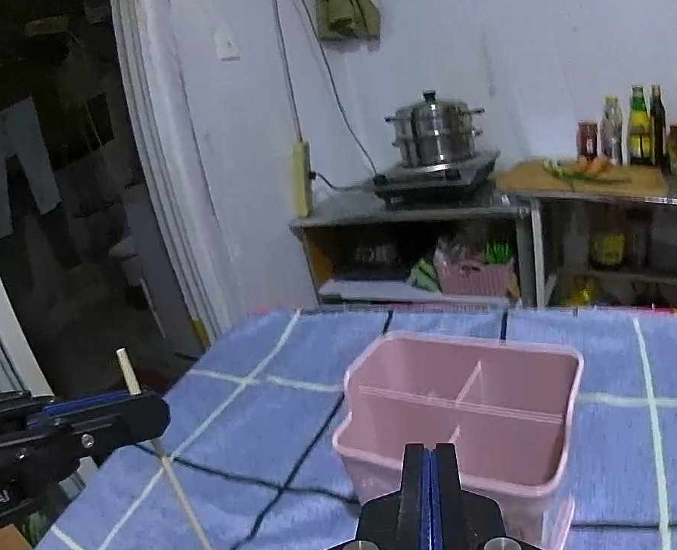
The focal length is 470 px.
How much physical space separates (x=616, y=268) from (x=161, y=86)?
145.9 cm

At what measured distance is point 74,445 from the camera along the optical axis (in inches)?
5.47

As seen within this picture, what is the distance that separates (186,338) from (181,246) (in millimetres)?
835

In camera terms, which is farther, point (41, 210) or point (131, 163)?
point (131, 163)

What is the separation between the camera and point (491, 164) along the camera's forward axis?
4.498 feet

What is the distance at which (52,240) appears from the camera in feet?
9.980

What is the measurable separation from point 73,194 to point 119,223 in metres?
0.460

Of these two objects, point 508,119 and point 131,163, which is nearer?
point 508,119

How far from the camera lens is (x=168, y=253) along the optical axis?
55.68 inches

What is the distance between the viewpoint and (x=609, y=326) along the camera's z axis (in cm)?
48.7

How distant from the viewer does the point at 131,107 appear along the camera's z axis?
1237mm

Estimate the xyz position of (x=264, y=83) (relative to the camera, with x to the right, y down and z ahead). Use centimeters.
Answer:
(-24.5, -59.1, 134.6)

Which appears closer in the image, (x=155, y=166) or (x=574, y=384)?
(x=574, y=384)

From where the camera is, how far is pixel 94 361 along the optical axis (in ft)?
8.518

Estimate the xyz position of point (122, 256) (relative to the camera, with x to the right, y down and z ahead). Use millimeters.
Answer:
(-1258, -144, 2505)

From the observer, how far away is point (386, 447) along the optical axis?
313 mm

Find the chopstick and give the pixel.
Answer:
[128, 371]

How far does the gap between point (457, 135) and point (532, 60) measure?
1.363 ft
